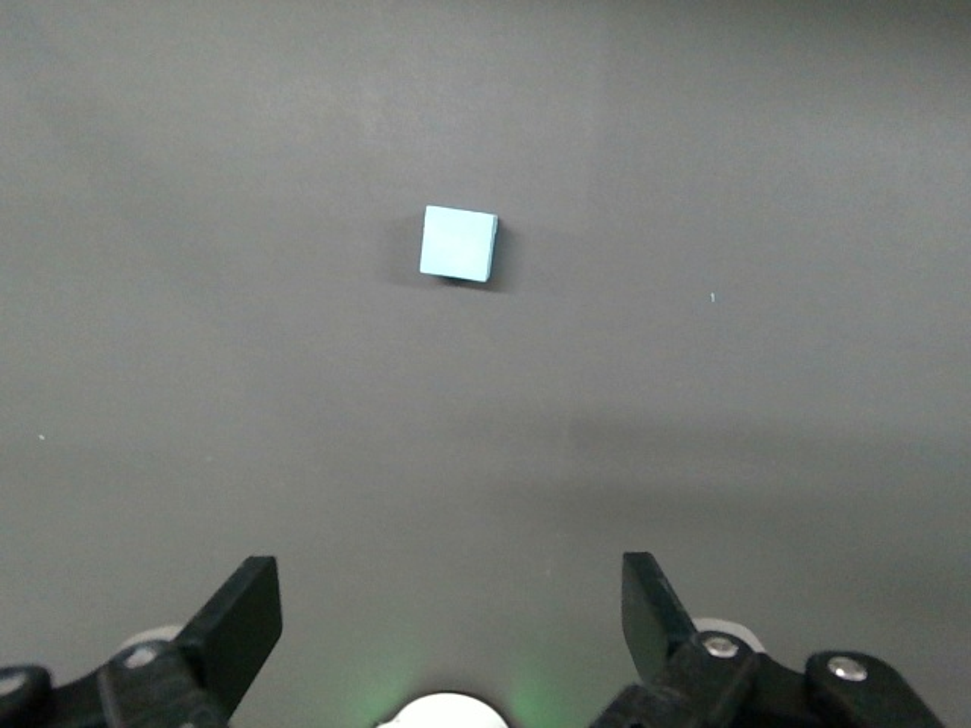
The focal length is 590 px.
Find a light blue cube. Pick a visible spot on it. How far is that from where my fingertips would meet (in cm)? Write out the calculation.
Where the fingertips would meet: pixel (453, 592), depth ≈ 16.4 cm
Light blue cube: pixel (460, 235), depth ≈ 51.6 cm
Forward = object depth - fingertip depth = 51.6 - 16.4 = 35.2 cm
Right of the fingertips ≈ -1.6 cm
Down from the fingertips ≈ -18.0 cm
Straight-line distance = √(forward² + right² + down²) = √(35.2² + (-1.6)² + (-18.0)²) = 39.6 cm
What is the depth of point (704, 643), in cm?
10.7
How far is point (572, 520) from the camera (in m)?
0.627
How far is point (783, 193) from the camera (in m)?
0.548
